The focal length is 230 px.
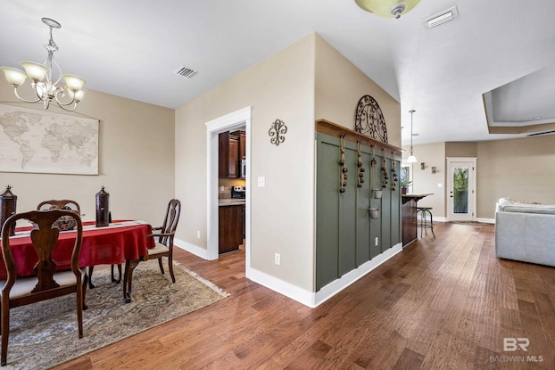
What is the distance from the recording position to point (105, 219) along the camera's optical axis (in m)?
2.46

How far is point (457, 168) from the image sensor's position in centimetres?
794

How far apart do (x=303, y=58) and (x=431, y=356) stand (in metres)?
2.74

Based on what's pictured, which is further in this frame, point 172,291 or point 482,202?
point 482,202

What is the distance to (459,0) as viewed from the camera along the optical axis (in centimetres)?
195

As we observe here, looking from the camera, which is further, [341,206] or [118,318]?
[341,206]

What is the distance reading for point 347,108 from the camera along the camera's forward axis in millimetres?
2850

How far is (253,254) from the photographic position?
2950mm

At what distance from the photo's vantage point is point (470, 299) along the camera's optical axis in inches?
95.4

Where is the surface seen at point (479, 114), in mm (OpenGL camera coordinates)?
(4327, 1507, -5037)

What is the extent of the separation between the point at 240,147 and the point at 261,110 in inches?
76.5

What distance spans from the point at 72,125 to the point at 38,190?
1054 mm

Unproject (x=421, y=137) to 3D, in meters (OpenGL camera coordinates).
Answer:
(4.47, 1.46, -7.29)

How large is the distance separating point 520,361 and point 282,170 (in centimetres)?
233

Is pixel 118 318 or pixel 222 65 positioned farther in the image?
pixel 222 65

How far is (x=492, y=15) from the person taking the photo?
212 cm

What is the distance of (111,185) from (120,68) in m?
1.91

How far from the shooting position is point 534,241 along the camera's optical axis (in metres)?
3.49

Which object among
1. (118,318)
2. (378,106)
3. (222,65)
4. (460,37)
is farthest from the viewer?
(378,106)

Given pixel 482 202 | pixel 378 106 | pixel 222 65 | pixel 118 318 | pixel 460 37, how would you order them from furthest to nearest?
pixel 482 202
pixel 378 106
pixel 222 65
pixel 460 37
pixel 118 318

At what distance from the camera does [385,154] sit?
12.0ft

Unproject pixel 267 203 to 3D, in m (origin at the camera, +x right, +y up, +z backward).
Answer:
(-0.12, -0.23, -2.80)

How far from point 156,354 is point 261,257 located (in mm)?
1404
